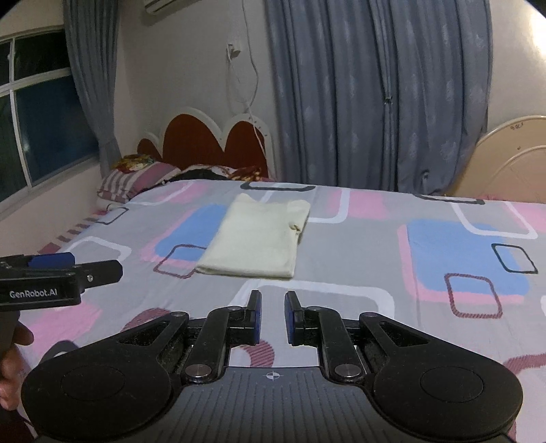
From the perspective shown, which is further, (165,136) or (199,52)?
(165,136)

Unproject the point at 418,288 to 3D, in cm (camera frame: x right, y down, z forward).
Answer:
(23.0, 8.5, 34.8)

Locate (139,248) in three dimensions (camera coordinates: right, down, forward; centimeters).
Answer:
(-31.4, 3.2, 54.3)

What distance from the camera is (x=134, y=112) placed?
1.951 meters

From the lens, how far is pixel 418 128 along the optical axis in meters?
1.199

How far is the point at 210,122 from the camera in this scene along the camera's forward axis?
5.699 feet

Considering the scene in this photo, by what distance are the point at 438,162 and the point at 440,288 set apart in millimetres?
1221

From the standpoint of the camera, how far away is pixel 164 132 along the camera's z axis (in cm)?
189.6

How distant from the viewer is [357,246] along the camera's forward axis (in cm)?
47.0

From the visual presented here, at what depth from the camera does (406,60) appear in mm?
1038

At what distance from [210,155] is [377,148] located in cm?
120.3

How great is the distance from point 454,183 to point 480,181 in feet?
0.657

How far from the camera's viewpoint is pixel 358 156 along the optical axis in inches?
57.42

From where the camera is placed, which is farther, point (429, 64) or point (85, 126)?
point (85, 126)

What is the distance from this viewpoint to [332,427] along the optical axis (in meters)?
0.038

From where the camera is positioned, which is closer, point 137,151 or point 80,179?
point 80,179

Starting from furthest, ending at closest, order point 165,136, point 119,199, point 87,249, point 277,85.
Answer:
1. point 165,136
2. point 119,199
3. point 277,85
4. point 87,249

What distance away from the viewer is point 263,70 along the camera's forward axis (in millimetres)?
1469

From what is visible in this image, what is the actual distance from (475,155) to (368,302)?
1.474 metres

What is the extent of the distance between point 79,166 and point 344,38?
86.12 inches

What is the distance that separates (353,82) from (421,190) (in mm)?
753

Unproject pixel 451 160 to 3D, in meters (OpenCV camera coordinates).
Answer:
(1.035, -0.431, 1.163)

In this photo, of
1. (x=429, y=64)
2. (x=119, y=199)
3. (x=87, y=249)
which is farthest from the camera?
(x=119, y=199)
